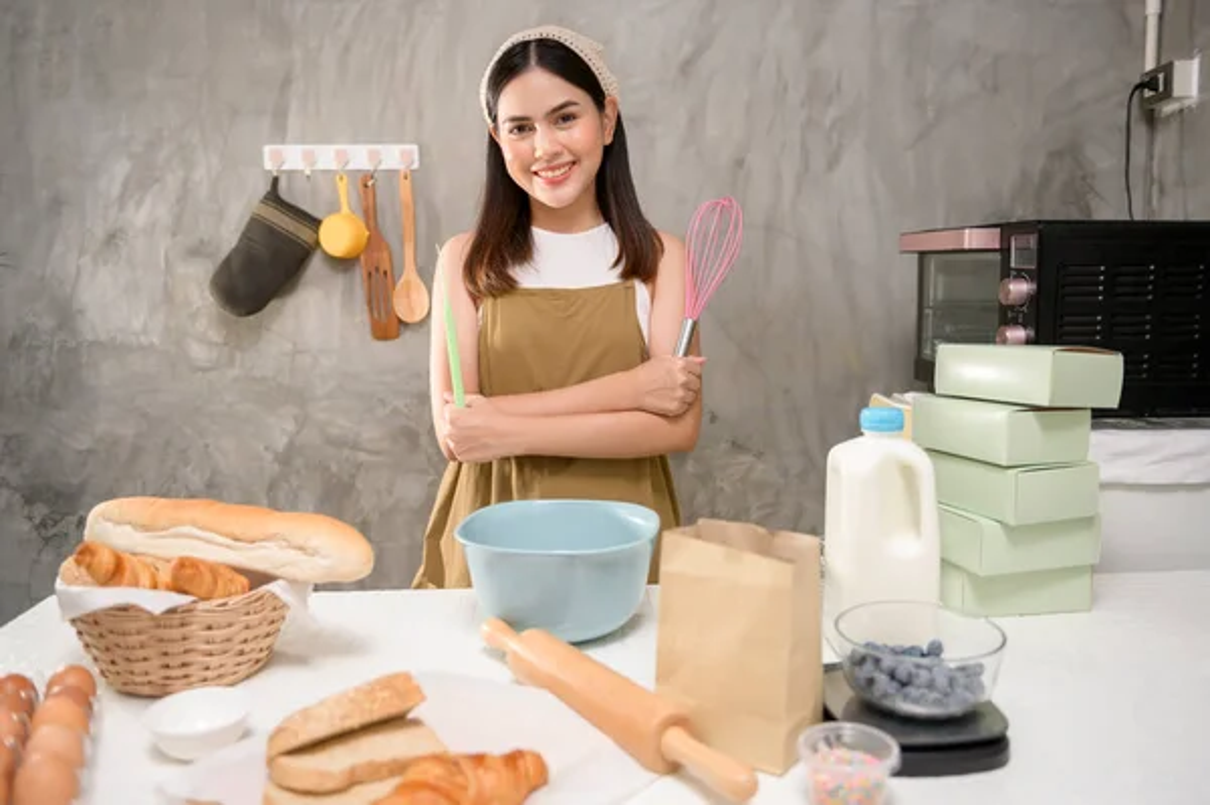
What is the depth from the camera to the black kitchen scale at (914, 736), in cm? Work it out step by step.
Opposite edges: (823, 710), (1009, 753)
Real size parallel to the image plane ≈ 14.9 cm
Apparent size = √((1009 - 823)² + (753 - 710)²) = 191 px
Focal length ≈ 990 px
Distance from the camera = focal length × real size / apparent size = 990 × 14.9 / 191 = 77.2 cm
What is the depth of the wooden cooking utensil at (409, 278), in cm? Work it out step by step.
Opposite edges: (410, 171), (409, 324)
Real size parallel to the image plane ≈ 38.1 cm
Apparent size = √((410 - 409)² + (324 - 171)²) = 153 px
Distance from the camera = focal length × real size / apparent size = 990 × 38.1 / 153 = 246.5 cm
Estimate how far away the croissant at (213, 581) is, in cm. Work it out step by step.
Opposite edges: (168, 569), (250, 589)
Real size parallel to the image plane ≈ 7.7 cm
Apparent size = √((250 - 168)² + (589 - 569)²) = 84 px
Distance from the camera = focal length × real size / apparent size = 990 × 7.7 / 84 = 90.8 cm
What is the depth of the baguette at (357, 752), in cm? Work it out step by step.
Opposite edges: (274, 783), (436, 734)
Real size parallel to the image plane ≈ 12.2 cm
Apparent size = √((436 - 274)² + (783 - 734)²) = 169 px
Distance from the camera = focal length × real size / apparent size = 990 × 12.2 / 169 = 71.5 cm
